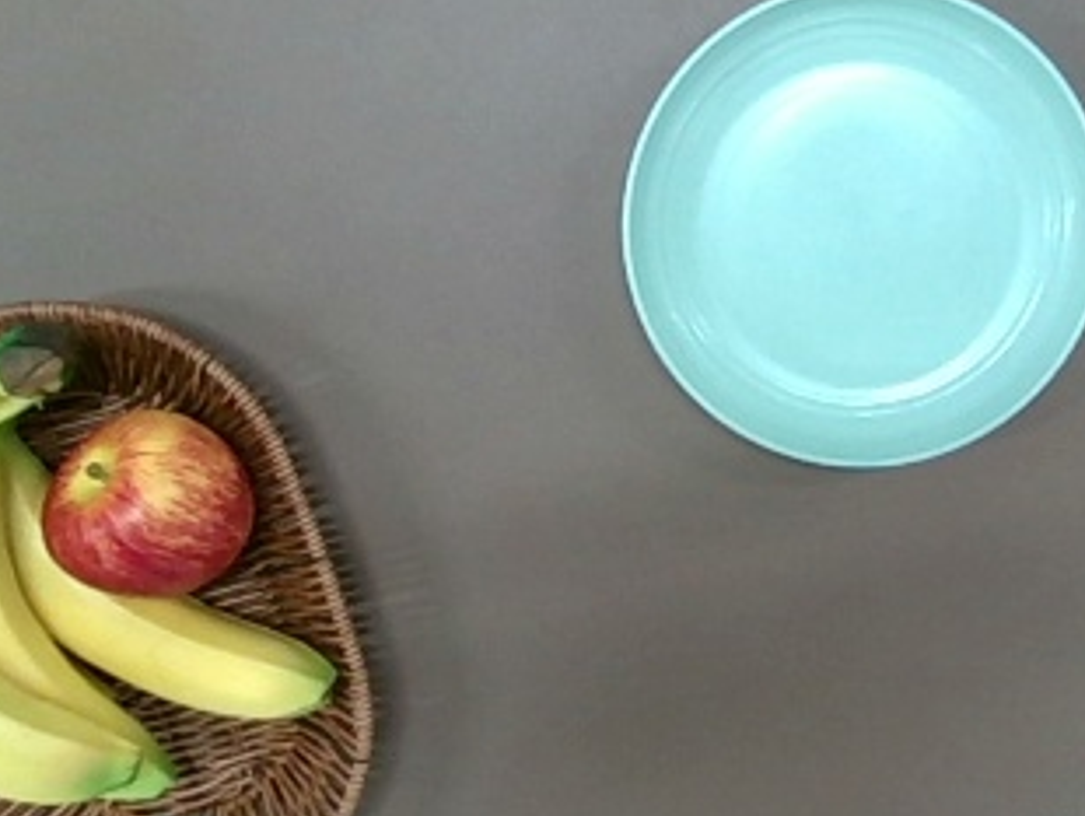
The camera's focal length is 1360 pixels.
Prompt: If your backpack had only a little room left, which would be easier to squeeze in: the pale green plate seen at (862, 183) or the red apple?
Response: The red apple

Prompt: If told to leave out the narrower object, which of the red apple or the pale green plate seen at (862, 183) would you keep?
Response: The pale green plate

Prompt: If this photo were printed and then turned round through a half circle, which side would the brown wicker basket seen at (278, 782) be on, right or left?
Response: Right

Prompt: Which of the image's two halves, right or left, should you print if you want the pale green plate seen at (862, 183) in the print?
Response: Right

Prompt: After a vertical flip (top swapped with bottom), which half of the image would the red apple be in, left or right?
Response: Left

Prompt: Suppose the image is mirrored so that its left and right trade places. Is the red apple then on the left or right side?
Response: Right

